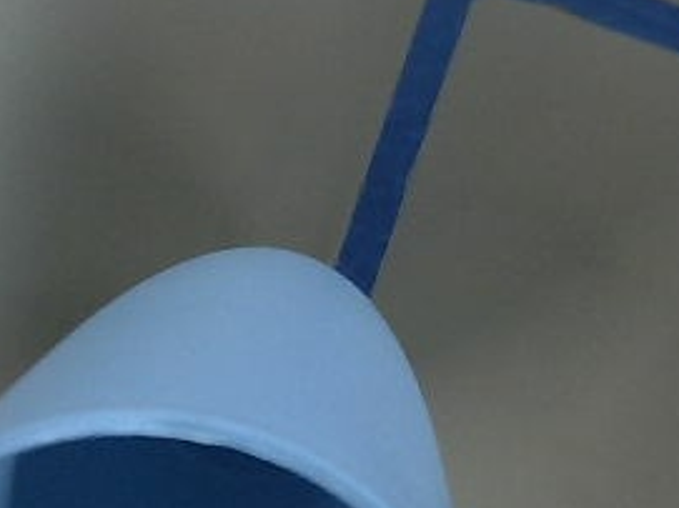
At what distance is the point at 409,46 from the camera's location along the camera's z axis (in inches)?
9.80

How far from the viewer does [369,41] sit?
24.8 centimetres

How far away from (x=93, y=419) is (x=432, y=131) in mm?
137

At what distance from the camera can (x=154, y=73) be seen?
0.25 metres

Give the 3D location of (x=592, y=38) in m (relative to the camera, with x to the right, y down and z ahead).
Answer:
(0.055, -0.047, 0.251)

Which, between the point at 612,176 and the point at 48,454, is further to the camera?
the point at 612,176

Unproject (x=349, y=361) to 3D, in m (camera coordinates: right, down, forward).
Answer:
(0.002, 0.016, 0.175)

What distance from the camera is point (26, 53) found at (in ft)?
0.80

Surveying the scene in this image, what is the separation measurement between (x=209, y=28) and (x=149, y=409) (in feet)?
0.43

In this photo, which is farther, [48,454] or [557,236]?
[557,236]

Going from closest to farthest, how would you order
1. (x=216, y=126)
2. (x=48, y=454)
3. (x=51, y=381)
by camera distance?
(x=51, y=381), (x=48, y=454), (x=216, y=126)

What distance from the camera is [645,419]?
0.881 feet

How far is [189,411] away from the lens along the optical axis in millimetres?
133

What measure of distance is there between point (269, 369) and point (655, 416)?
0.14 m

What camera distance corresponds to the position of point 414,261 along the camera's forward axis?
0.26 metres

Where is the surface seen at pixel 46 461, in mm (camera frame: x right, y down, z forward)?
(-50, 36, 201)

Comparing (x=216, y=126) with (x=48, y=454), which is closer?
(x=48, y=454)

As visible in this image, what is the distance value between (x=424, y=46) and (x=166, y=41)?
0.06 m

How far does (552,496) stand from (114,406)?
0.528 ft

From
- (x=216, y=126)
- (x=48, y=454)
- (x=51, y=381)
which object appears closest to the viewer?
(x=51, y=381)

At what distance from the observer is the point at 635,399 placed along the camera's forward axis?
268 millimetres

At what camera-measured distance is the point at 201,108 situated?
249mm

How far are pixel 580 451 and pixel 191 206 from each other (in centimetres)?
10.6
